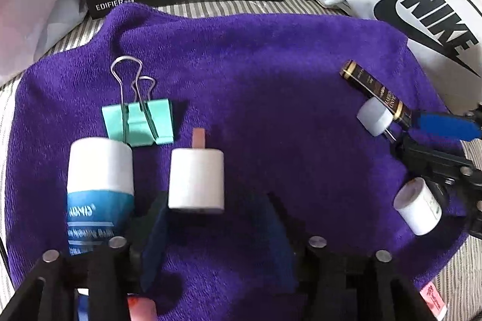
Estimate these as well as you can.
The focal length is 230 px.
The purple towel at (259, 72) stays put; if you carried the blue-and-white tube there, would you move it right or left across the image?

Right

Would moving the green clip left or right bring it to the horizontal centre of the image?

Right

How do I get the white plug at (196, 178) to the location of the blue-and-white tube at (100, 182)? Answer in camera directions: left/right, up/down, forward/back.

44 millimetres to the left; 1 millimetre down; 12 millimetres back

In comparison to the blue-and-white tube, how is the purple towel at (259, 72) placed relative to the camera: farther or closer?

Farther

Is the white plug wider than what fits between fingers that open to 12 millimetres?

Yes

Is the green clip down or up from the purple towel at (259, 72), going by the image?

Down

